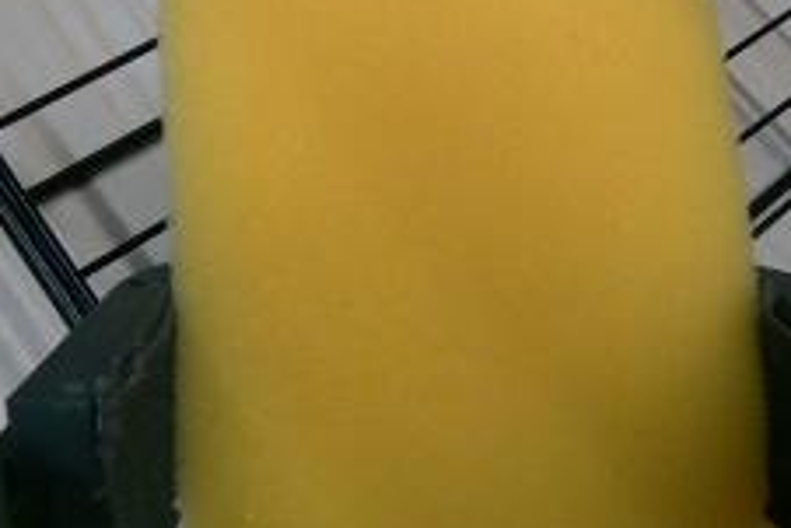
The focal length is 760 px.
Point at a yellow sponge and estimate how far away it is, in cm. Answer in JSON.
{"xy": [474, 428], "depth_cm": 8.4}
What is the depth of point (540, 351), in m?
0.085
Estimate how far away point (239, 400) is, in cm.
8.4
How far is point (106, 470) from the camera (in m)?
0.067
